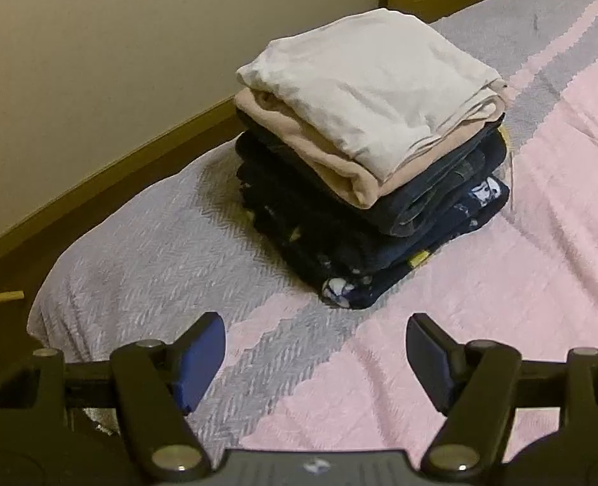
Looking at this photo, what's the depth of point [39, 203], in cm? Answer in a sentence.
The estimated depth of point [39, 203] from the camera is 147.2 centimetres.
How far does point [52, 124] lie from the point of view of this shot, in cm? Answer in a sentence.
Point [52, 124] lies at roughly 133.5 centimetres from the camera.
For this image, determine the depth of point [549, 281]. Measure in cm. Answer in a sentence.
In this image, the depth of point [549, 281] is roughly 50.8 centimetres.
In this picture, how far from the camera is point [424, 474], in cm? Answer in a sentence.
The z-distance from the camera to point [424, 474] is 6.2 centimetres.
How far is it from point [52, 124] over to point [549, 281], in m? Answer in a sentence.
Between point [52, 124] and point [549, 281], the distance is 1.424 metres.
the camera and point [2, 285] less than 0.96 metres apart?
No
